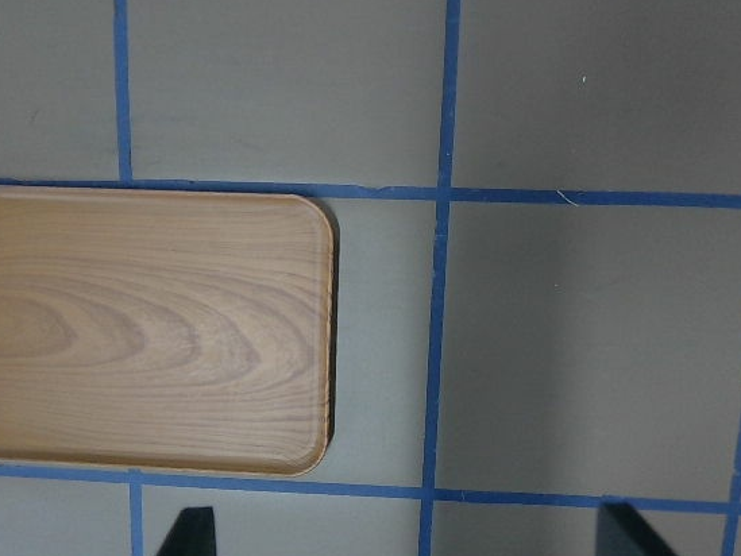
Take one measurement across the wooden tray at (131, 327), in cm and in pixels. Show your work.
Actual size ≈ 22.3 cm
Opposite edges: (129, 464), (139, 191)
Size in pixels = √((139 − 129)² + (464 − 191)²) = 273 px
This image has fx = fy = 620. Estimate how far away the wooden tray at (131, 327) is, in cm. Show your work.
Distance = focal length × actual size / size in pixels = 620 × 22.3 / 273 = 50.6 cm
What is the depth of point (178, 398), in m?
0.502
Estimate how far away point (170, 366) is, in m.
0.497
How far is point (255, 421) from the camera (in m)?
0.501
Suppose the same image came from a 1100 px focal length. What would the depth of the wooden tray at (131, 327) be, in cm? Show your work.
Distance = focal length × actual size / size in pixels = 1100 × 22.3 / 273 = 89.9 cm
